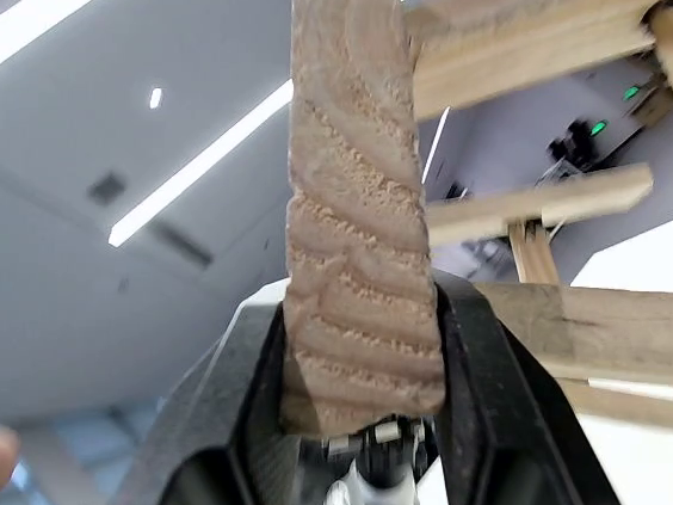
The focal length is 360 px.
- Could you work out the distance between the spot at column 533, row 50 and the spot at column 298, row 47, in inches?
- Roughly 3.7 inches.
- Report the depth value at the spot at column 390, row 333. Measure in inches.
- Approximately 2.7 inches.
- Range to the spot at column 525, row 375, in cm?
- Maybe 5.8 centimeters.
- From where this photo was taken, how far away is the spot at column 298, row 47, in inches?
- I'd say 3.5 inches.
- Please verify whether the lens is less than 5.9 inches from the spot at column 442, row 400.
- yes
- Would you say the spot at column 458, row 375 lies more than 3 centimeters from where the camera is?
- yes
